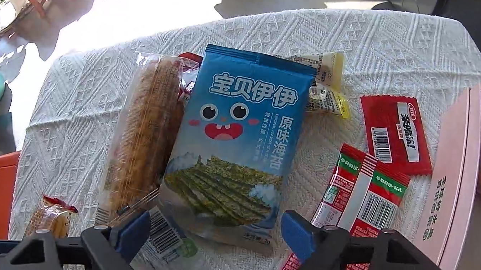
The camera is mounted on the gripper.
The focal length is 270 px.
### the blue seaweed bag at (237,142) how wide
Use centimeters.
Approximately 8.5cm.

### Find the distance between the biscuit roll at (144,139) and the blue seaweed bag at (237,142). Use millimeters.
approx 71mm

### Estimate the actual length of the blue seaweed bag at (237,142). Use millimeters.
Approximately 150mm.

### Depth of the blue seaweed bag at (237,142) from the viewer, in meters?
Around 0.191m.

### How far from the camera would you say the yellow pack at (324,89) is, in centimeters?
Roughly 21.0cm.

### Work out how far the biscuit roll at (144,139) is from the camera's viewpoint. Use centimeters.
I'd estimate 20.0cm.

